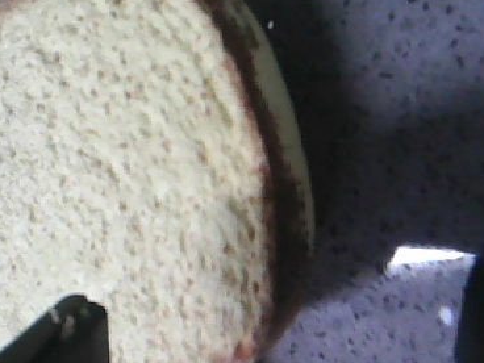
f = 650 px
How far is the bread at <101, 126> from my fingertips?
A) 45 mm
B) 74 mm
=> B
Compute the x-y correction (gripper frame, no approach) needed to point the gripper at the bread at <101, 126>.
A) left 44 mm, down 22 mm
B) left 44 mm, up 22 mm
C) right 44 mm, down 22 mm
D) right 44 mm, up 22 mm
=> B
